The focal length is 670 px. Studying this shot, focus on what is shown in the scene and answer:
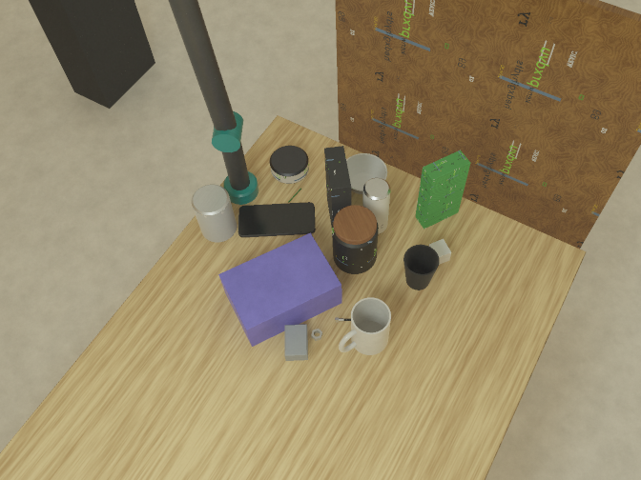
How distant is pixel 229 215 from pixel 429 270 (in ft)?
1.354

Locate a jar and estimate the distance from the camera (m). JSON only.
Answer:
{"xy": [355, 239], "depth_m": 1.227}

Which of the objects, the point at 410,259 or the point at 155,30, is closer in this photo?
the point at 410,259

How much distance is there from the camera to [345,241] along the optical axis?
48.62 inches

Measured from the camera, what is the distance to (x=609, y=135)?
1457 millimetres

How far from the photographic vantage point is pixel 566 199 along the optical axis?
1693 mm

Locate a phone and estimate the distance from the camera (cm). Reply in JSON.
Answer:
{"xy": [277, 219], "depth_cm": 140.1}

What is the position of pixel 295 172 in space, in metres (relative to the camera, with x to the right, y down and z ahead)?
(-0.054, -0.144, 1.430)

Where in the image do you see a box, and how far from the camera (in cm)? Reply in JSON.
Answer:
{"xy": [281, 289], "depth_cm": 123.6}

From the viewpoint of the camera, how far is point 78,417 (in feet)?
3.968

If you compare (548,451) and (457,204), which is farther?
(548,451)

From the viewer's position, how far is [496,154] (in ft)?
5.592

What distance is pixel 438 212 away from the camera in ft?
4.445

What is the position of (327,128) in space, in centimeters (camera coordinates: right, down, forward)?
(2.6, -40.4, 239.8)

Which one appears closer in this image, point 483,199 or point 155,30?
point 483,199

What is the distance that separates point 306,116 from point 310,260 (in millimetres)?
1264

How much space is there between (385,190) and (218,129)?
13.18 inches

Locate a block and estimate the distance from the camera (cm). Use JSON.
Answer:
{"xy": [296, 342], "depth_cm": 123.4}

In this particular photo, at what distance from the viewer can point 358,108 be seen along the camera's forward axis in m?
1.864

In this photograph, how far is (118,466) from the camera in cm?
116.2

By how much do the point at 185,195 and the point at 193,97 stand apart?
0.445m
